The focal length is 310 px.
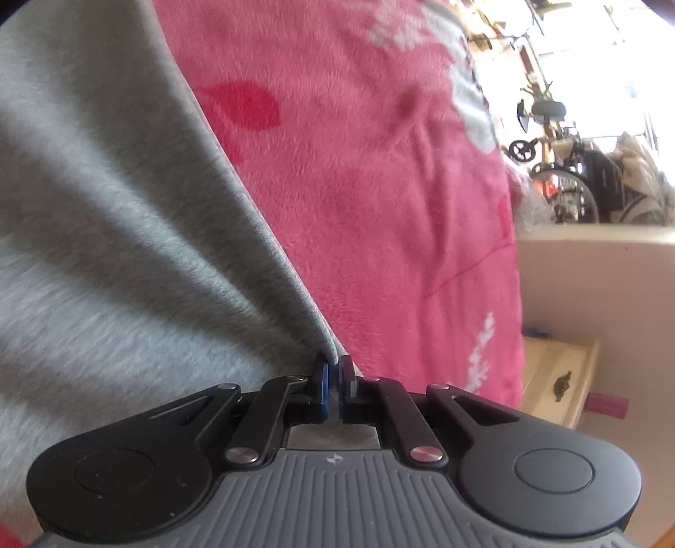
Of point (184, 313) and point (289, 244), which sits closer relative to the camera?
point (184, 313)

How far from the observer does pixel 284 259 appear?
0.124m

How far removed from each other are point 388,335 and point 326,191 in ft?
0.309

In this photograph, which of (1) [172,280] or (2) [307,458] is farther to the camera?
(1) [172,280]

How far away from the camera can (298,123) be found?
5.73 inches

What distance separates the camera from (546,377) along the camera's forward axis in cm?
81.0

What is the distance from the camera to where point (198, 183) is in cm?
10.4

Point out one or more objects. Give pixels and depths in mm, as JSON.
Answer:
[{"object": "wheelchair", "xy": [578, 186], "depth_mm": 1118}]

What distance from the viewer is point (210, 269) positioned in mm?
113

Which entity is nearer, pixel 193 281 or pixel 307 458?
pixel 307 458

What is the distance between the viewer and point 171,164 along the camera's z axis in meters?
0.099

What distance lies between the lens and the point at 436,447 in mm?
60

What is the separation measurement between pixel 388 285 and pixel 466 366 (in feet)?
0.420

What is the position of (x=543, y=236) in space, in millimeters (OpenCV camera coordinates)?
(839, -217, 1057)

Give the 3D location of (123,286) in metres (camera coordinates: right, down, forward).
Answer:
(-0.076, -0.001, 0.095)

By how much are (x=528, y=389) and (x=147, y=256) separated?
1010mm

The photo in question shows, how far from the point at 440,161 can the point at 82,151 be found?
8.74 inches

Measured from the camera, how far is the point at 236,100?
0.125m
